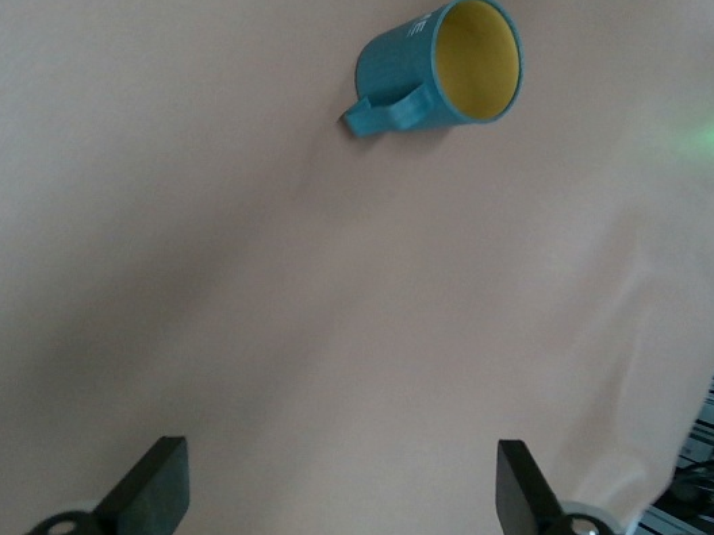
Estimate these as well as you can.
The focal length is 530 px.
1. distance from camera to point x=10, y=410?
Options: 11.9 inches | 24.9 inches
11.9 inches
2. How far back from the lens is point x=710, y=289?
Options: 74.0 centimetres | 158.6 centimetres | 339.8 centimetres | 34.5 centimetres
74.0 centimetres
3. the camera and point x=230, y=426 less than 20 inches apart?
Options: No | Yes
Yes
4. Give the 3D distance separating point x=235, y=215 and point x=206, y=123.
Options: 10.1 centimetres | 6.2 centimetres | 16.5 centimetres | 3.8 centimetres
6.2 centimetres
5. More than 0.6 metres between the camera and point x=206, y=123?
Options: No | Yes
No
